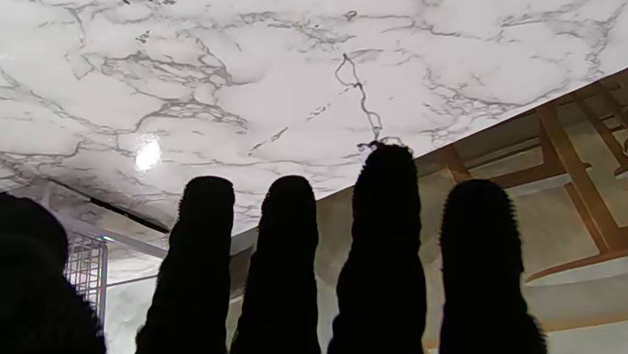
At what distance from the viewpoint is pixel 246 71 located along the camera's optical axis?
263 millimetres

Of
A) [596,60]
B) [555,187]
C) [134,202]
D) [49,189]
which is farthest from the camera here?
[555,187]

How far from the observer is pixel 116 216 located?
1.451 feet

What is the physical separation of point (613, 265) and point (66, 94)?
54.5 centimetres

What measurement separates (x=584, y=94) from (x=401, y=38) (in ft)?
1.53

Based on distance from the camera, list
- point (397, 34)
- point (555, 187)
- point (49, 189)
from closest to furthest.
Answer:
1. point (397, 34)
2. point (49, 189)
3. point (555, 187)

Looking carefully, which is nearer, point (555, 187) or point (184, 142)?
point (184, 142)

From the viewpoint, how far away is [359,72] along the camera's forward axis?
11.11 inches

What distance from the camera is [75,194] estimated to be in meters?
0.38

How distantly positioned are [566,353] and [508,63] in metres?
0.35

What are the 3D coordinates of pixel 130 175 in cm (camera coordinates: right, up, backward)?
(-15.8, 0.1, -36.7)

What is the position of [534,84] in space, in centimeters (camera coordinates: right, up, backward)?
(15.5, 6.6, -33.0)

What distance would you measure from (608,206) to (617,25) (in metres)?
0.31

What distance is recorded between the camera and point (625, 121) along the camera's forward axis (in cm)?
55.9

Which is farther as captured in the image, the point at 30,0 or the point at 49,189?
the point at 49,189

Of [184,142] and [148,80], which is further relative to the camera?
[184,142]

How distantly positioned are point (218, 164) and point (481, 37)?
0.22 m

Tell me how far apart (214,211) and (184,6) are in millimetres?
122

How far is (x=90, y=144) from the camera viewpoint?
1.013 ft

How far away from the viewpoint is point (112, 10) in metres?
0.20

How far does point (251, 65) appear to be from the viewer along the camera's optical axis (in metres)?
0.26

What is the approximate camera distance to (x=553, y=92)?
347mm

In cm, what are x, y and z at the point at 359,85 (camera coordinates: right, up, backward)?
(2.9, 6.1, -29.6)
